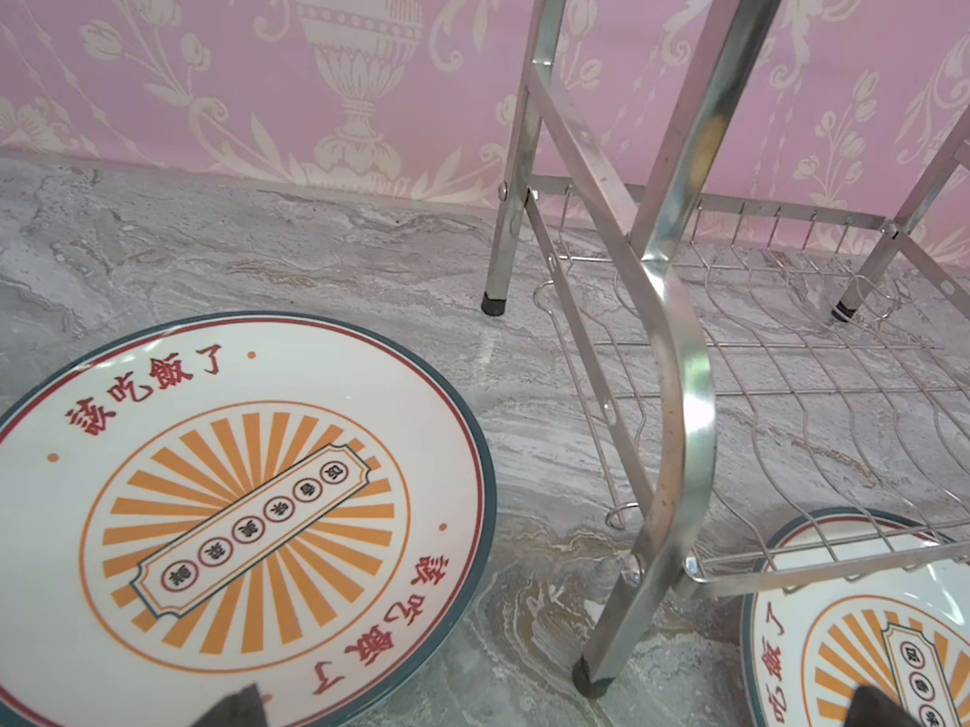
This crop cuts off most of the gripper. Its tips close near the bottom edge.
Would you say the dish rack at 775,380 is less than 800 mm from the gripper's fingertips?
Yes.
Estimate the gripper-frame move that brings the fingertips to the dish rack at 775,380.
Right by 160 mm, down by 105 mm and forward by 321 mm.
